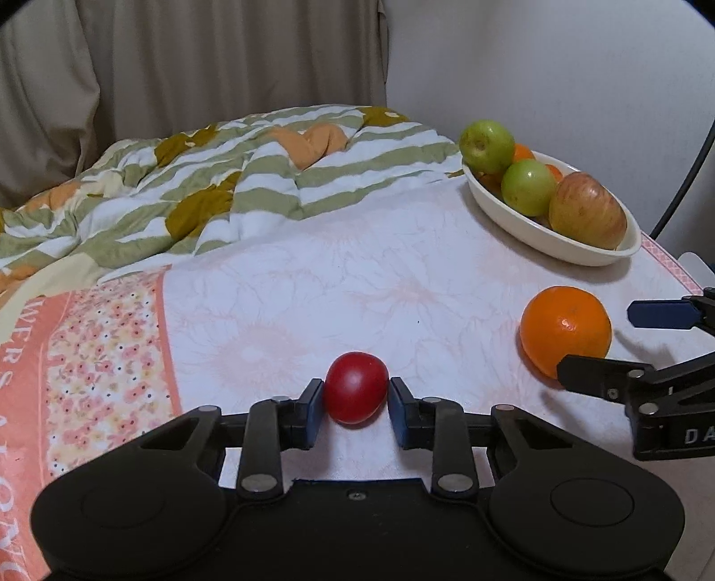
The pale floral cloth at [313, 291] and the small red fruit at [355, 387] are 8.7 cm apart.
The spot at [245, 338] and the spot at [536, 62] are 95.8 cm apart.
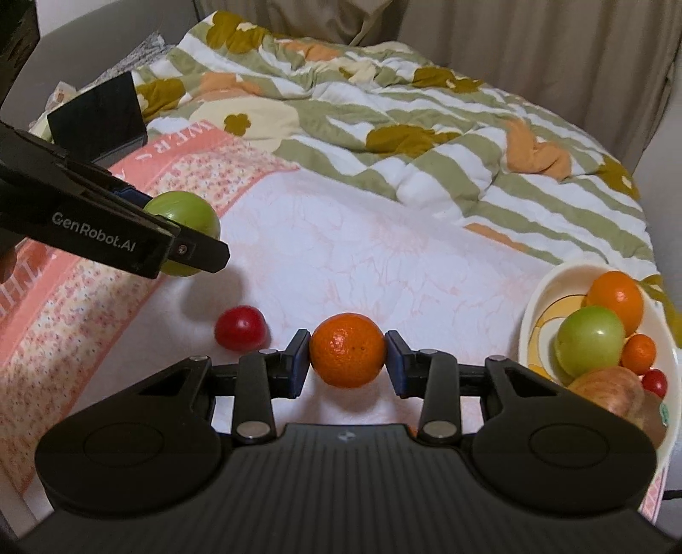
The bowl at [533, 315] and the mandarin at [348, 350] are 14.1 cm apart.
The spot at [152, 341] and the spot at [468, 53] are 134.9 cm apart.
